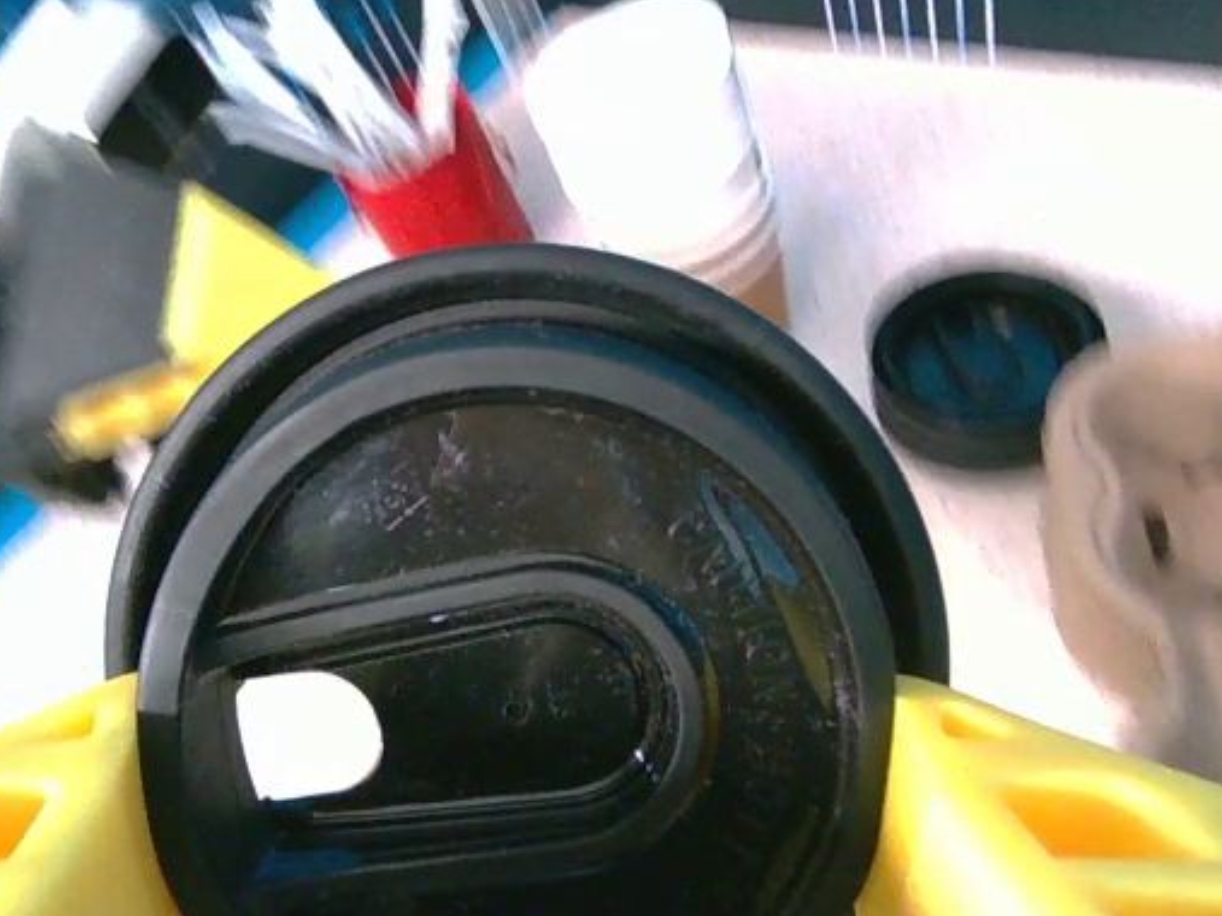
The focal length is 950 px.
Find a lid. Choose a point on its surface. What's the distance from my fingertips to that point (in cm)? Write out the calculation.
Where the fingertips would meet: pixel (523, 736), depth ≈ 9.3 cm
Lid: pixel (970, 353), depth ≈ 40.3 cm
Ahead = object depth - fingertip depth = 40.3 - 9.3 = 31.0 cm
Right of the fingertips ≈ 19.6 cm
Down from the fingertips ≈ -4.9 cm
Distance = sqrt(ahead^2 + right^2 + down^2) = sqrt(31.0^2 + 19.6^2 + (-4.9)^2) = 37.0 cm
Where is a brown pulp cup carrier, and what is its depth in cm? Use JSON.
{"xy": [1162, 435], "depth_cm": 30.5}
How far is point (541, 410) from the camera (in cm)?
8.5
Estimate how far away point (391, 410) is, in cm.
8.4
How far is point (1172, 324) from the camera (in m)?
0.419
